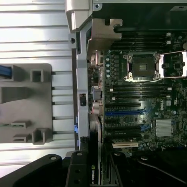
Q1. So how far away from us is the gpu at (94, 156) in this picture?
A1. I'd say 13.7cm.

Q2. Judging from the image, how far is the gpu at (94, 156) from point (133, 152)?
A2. About 29.8cm, straight-line.

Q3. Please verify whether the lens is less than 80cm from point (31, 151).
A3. yes

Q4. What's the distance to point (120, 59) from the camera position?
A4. I'd say 39.0cm.

